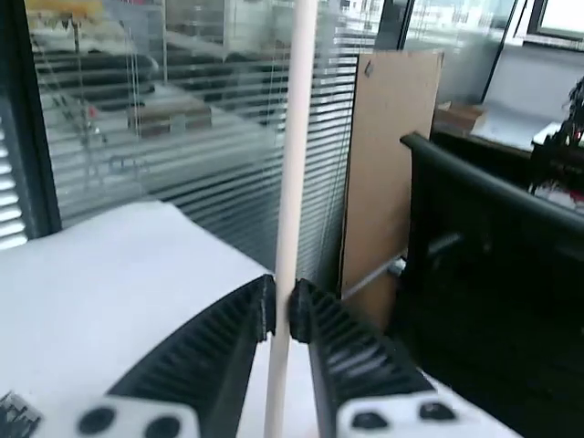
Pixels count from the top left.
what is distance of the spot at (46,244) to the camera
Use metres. 0.563 m
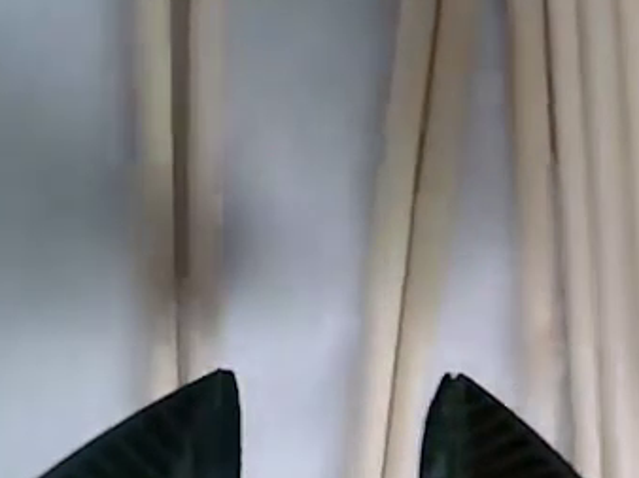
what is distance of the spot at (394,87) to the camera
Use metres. 0.147 m
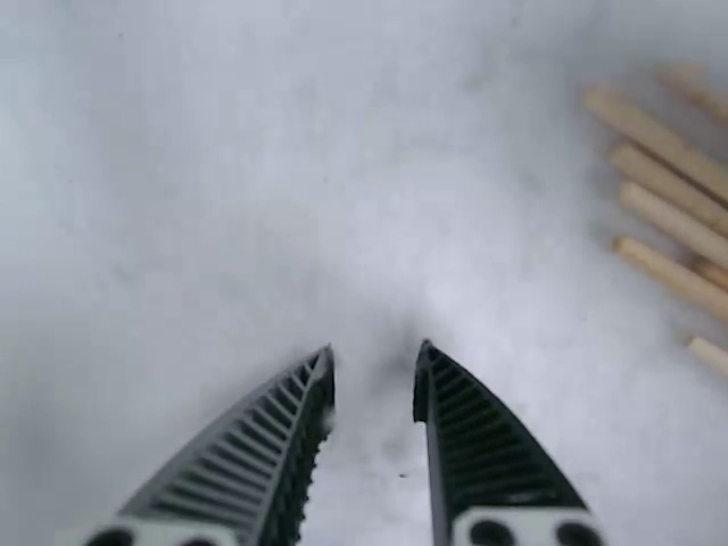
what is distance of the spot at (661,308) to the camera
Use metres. 0.130 m
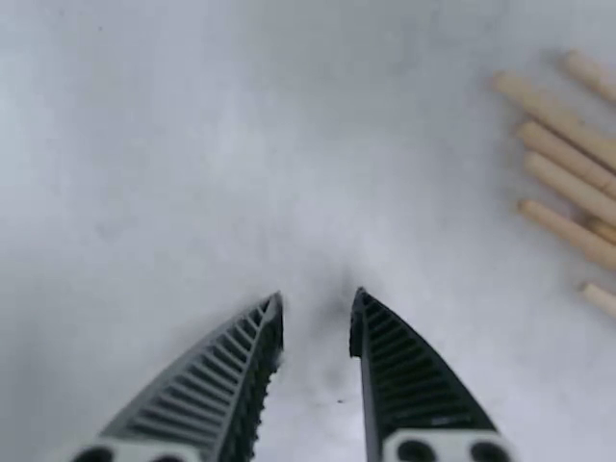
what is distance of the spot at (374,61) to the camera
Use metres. 0.129 m
